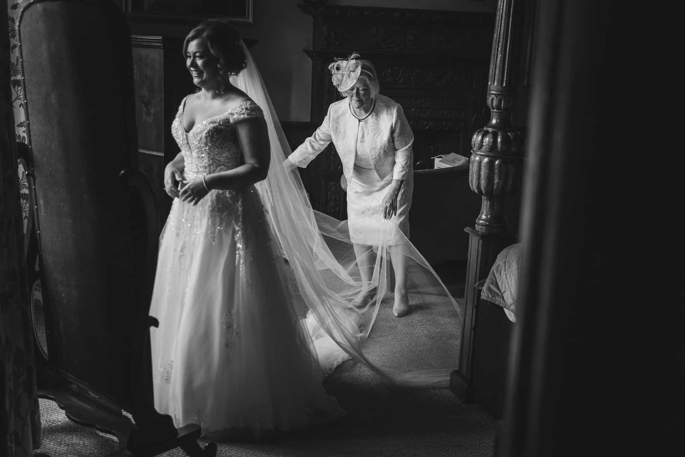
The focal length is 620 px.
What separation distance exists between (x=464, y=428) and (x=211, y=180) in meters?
1.48

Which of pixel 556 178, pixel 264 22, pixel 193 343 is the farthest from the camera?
pixel 264 22

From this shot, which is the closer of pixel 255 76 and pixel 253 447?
pixel 253 447

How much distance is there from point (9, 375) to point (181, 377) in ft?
3.53

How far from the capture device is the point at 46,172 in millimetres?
1755

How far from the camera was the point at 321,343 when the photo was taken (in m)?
3.32

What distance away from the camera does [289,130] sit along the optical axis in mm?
6156

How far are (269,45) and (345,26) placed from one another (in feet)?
2.45

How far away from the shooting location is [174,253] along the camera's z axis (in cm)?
249

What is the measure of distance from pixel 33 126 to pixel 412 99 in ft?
16.1

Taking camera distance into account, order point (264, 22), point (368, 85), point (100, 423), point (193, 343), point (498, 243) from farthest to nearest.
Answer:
point (264, 22)
point (368, 85)
point (498, 243)
point (193, 343)
point (100, 423)

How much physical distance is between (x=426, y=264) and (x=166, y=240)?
1740mm

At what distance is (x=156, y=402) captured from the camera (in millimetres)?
2469

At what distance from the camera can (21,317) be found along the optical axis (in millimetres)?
1428

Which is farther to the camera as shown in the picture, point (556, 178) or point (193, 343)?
point (193, 343)

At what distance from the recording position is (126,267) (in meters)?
1.76

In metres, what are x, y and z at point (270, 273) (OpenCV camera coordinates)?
(-0.29, 0.18, 2.49)

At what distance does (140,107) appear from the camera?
4441 millimetres

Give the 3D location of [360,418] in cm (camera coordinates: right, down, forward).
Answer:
(8, 82, 269)

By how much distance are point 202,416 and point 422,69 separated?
15.2 feet

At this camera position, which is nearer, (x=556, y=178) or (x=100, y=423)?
(x=556, y=178)

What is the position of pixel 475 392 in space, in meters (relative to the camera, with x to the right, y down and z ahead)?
(0.61, 0.75, 2.86)

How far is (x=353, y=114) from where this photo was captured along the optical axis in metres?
3.88
